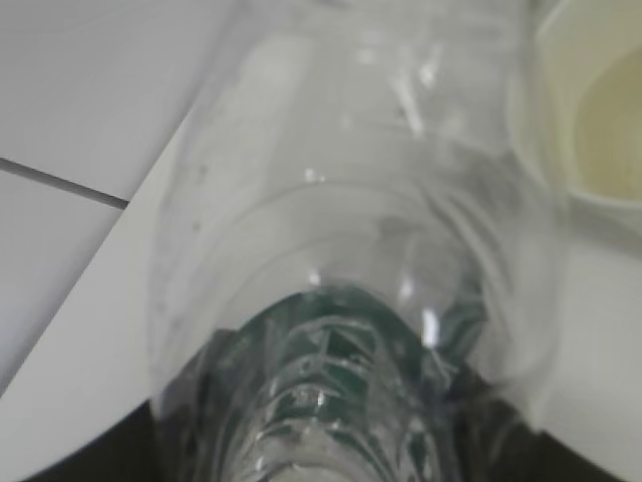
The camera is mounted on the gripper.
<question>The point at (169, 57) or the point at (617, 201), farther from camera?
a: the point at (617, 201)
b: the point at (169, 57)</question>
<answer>b</answer>
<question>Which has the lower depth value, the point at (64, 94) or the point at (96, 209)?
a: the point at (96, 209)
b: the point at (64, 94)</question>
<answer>b</answer>
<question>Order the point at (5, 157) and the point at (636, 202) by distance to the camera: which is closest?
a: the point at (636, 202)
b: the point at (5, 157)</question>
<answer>a</answer>
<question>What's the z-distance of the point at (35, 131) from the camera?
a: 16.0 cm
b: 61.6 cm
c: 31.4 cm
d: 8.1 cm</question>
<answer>c</answer>
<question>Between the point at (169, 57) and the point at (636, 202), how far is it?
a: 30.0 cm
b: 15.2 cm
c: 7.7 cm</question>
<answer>a</answer>
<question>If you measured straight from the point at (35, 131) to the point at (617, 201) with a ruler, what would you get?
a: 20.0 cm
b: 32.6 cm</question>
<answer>b</answer>
